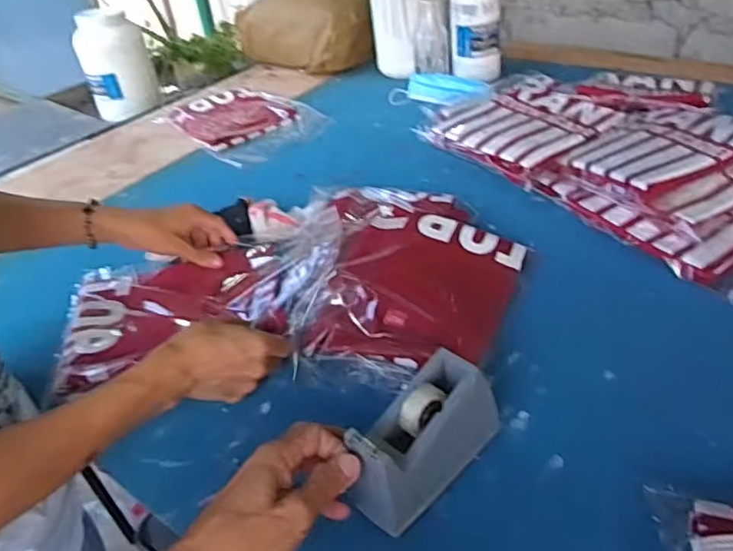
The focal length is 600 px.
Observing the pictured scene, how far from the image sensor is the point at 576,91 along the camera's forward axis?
0.99 m

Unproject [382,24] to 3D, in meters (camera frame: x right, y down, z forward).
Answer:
(0.034, -0.523, 1.258)

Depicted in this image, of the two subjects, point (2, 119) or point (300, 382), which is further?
point (2, 119)

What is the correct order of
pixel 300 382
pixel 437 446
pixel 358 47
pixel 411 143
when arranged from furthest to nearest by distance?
pixel 358 47, pixel 411 143, pixel 300 382, pixel 437 446

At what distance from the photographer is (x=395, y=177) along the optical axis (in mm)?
966

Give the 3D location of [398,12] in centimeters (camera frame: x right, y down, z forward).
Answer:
(6.5, -52.6, 120.6)

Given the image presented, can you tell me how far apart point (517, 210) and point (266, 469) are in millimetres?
588

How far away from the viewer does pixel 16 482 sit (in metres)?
0.43

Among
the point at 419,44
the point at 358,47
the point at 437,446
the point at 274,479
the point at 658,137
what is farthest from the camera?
the point at 358,47

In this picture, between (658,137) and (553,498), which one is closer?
(553,498)

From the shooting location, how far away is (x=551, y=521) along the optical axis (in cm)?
48.3

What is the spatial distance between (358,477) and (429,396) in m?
0.09

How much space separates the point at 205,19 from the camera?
7.223 feet

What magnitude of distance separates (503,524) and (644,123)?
0.66m

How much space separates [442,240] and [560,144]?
0.920ft

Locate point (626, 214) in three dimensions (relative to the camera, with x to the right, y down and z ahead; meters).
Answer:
(0.321, -0.076, 0.740)

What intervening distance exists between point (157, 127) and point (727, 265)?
102.8 centimetres

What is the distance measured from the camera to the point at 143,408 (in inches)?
20.09

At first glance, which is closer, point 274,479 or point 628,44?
point 274,479

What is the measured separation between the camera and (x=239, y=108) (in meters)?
1.24

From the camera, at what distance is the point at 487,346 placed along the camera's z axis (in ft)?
2.04

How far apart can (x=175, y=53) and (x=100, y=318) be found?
1024mm

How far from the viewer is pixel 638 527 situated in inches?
18.16
